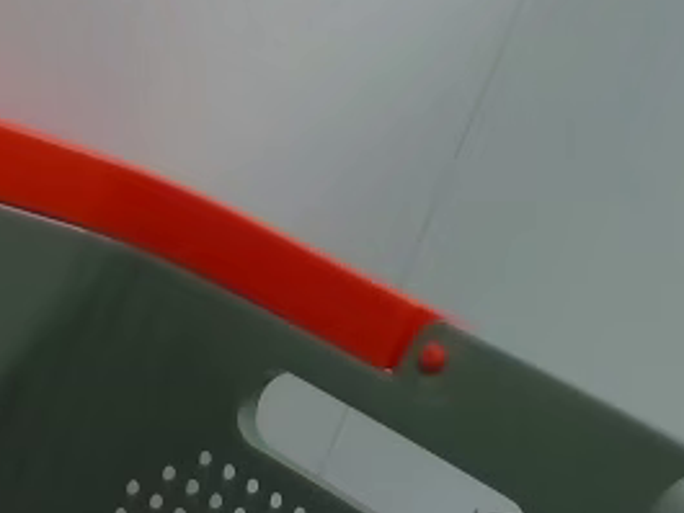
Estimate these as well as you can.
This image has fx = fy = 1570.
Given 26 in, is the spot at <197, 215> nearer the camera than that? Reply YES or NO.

YES

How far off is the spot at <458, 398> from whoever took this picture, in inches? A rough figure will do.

18 in

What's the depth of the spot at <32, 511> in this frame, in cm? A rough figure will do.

51 cm

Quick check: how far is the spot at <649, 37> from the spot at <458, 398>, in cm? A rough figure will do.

34 cm

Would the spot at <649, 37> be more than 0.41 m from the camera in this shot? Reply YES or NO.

YES

